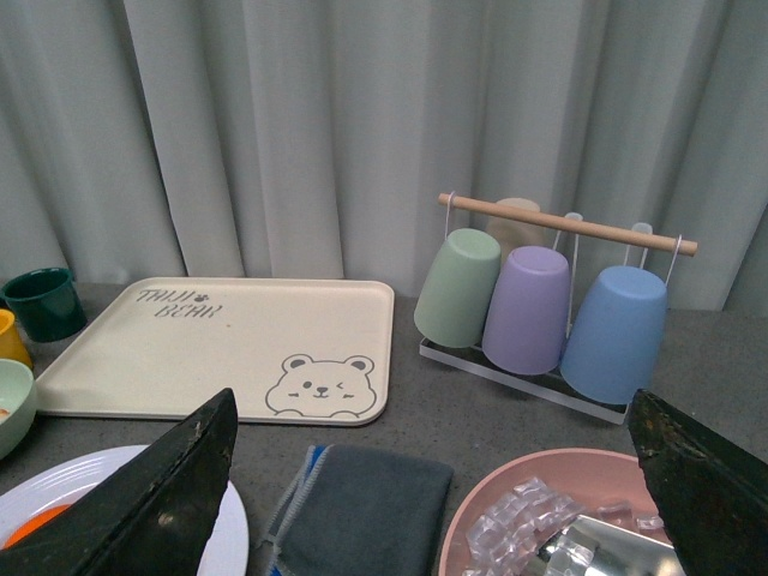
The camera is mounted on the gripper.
Move the jaws to point at the plate near <73, 479>: how far each way in inches? Reply in plain English.
=> The move is 11 inches left and 11 inches down.
How far in front of the end effector tip, along its axis, is the plate near <73, 479> in inches? Reply in plain English.
=> About 8 inches, forward only.
